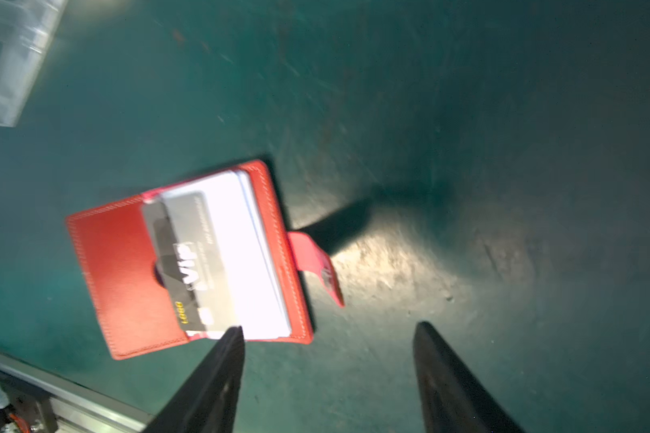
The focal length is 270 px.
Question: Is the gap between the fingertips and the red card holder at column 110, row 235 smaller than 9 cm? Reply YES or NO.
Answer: NO

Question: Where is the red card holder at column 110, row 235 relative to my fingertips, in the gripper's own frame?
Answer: left 15.6 cm, then down 2.7 cm, then forward 10.5 cm

